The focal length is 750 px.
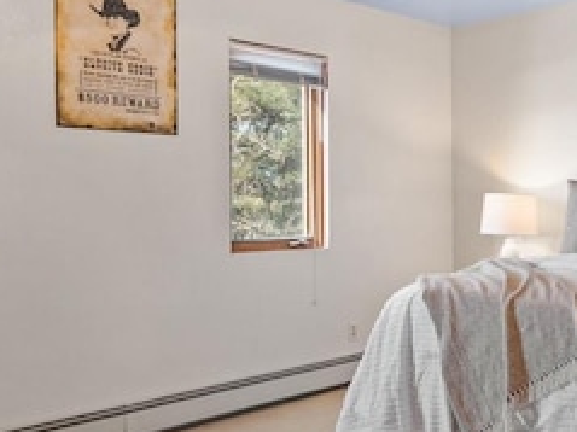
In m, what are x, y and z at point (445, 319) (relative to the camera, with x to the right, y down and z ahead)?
(0.59, 0.38, 2.73)

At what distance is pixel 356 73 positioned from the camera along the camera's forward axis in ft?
14.8

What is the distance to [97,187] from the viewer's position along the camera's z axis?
3.54m

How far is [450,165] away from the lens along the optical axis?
508cm

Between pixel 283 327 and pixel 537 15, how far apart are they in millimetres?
2454

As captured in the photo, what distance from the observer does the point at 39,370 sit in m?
3.37

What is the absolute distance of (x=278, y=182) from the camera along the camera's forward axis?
14.0 ft

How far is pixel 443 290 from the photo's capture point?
2777 millimetres

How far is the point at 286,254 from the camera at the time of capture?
4191 millimetres

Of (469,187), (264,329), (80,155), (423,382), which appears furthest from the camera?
(469,187)

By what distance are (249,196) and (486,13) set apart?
1.93 m

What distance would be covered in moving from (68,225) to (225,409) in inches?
48.0

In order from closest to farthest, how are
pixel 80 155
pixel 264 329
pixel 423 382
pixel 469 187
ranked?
pixel 423 382 → pixel 80 155 → pixel 264 329 → pixel 469 187

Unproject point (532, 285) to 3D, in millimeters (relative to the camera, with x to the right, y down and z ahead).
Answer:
(883, 253, 2603)

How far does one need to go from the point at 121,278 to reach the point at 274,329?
0.93m

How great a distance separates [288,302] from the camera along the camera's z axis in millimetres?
4212

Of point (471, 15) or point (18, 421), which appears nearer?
point (18, 421)

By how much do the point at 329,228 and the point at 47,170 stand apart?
1621mm

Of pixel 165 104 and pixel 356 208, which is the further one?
pixel 356 208

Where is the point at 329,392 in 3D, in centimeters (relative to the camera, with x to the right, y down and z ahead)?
(25, 100, 431)

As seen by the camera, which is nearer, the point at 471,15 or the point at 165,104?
the point at 165,104

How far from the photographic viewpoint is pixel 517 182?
464 cm

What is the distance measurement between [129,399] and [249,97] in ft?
5.39
